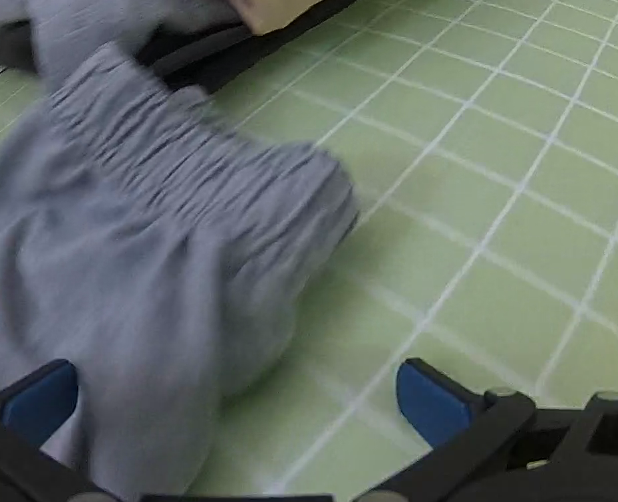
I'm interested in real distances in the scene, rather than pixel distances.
What distance separates the spot at pixel (262, 352) from the spot at pixel (382, 387)? -> 4.0 centimeters
I want to know how far the spot at pixel (374, 132) is from the camera. -> 22.6 centimeters
How far away from the viewer does the spot at pixel (342, 78) sit? -> 25.7 centimeters
So which is further, the spot at pixel (285, 18) or the spot at pixel (382, 387)? -> the spot at pixel (285, 18)
How far away does the spot at pixel (262, 352) sit from the point where this was shot? -> 15.1 centimeters
Assess if the spot at pixel (522, 187) is at a larger distance from the camera than the spot at pixel (579, 362). Reply YES or NO. -> YES
Checking: how far is the spot at pixel (522, 187) from the spot at pixel (342, 78)? -> 11.8 centimeters
Distance of the spot at pixel (374, 132) relative to the spot at pixel (579, 362)? -> 13.7 centimeters
